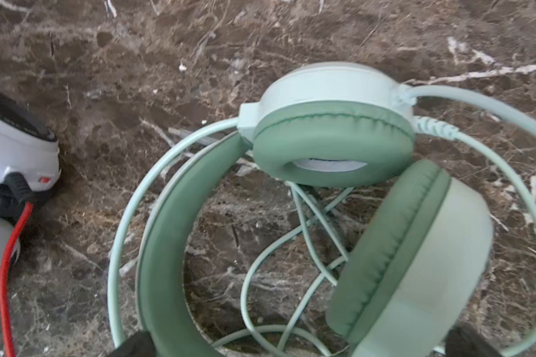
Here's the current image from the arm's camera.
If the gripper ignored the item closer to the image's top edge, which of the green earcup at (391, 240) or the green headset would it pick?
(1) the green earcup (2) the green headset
1
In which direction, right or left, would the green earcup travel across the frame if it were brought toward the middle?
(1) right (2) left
2
